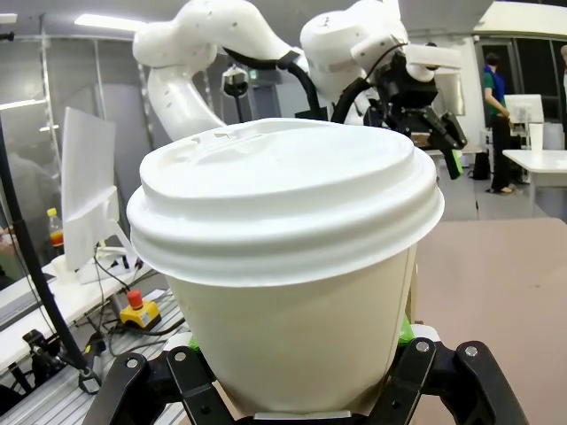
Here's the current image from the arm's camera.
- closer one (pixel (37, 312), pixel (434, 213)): pixel (434, 213)
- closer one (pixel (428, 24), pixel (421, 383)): pixel (421, 383)
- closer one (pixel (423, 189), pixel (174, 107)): pixel (423, 189)
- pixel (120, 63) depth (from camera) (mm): 2950
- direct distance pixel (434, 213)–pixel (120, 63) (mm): 3832
